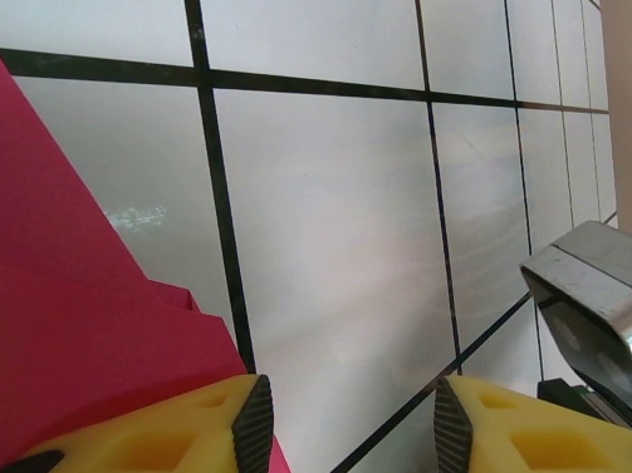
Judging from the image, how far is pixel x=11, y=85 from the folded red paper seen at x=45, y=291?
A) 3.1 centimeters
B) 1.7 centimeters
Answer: A
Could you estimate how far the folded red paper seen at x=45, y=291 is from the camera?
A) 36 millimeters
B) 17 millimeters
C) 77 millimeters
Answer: C
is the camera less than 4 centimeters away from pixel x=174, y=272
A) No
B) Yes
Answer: A
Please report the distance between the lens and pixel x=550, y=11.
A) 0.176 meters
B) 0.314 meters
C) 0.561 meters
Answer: B
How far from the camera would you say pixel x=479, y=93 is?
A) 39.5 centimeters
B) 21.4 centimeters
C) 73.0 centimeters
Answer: B
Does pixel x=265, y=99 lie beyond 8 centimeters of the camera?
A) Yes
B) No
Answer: A
